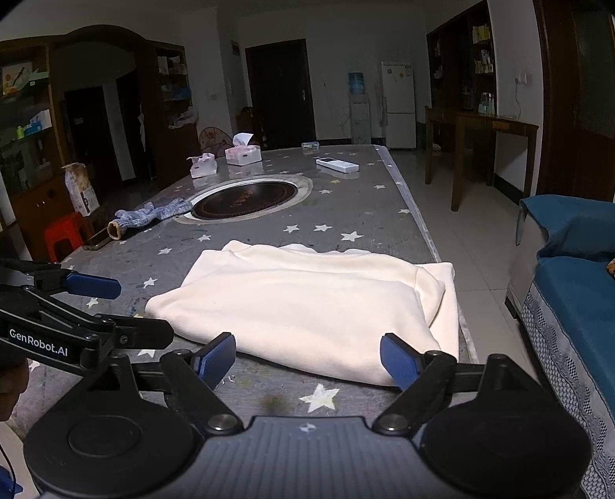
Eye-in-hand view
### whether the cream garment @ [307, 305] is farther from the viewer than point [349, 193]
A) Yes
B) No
B) No

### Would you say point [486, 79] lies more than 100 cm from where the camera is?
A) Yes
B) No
A) Yes

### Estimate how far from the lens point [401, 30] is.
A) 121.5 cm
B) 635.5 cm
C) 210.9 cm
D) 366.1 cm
D) 366.1 cm

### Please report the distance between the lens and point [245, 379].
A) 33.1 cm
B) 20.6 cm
B) 20.6 cm

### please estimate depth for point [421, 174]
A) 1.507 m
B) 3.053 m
B) 3.053 m

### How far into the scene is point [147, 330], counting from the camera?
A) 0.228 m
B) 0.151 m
B) 0.151 m

